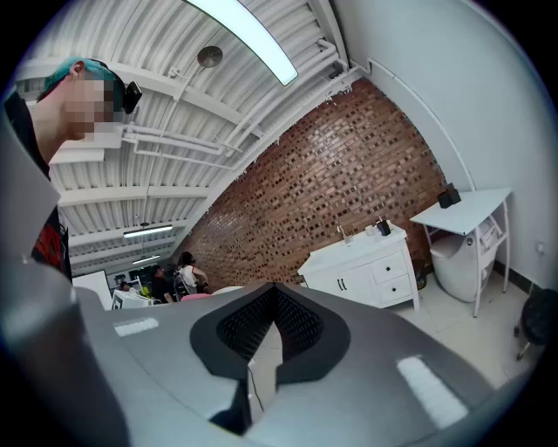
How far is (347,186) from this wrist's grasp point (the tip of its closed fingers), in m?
1.58

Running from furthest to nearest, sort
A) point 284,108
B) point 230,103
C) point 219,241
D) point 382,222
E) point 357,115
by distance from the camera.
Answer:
1. point 219,241
2. point 284,108
3. point 230,103
4. point 357,115
5. point 382,222

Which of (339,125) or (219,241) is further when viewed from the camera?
(219,241)

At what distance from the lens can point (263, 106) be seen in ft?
4.92

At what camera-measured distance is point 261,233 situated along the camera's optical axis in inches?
83.42

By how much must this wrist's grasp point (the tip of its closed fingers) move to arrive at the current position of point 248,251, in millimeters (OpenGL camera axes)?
(-544, -566, -2230)

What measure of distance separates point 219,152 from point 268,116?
981mm

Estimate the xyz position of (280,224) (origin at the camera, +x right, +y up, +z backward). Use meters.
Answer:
(0.030, -0.100, -1.922)

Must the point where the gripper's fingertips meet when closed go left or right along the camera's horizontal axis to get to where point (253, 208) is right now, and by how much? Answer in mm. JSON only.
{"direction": "left", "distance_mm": 404}

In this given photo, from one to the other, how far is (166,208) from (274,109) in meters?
3.23

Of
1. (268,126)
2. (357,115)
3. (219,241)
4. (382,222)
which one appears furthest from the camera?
(219,241)

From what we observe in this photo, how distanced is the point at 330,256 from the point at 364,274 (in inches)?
15.36

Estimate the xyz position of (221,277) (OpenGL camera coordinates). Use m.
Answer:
(-1.384, -1.457, -2.946)

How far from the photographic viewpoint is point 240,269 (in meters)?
2.52

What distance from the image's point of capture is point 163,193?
6.505 feet

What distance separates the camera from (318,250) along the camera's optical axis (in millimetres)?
1660

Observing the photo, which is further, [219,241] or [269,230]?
[219,241]

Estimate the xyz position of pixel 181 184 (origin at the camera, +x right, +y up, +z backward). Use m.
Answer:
(-1.958, 0.675, -2.297)

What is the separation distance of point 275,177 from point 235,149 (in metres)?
0.74

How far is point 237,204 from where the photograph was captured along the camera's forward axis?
2343mm

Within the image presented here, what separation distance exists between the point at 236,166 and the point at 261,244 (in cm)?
136.7

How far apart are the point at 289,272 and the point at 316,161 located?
161.3cm

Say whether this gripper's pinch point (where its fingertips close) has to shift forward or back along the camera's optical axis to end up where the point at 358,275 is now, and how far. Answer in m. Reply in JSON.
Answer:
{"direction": "forward", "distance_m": 0.888}

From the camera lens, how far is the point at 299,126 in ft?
5.20

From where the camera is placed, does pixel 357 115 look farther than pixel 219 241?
No

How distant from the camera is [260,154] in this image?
6.447 feet

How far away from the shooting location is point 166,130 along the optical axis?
3.917ft
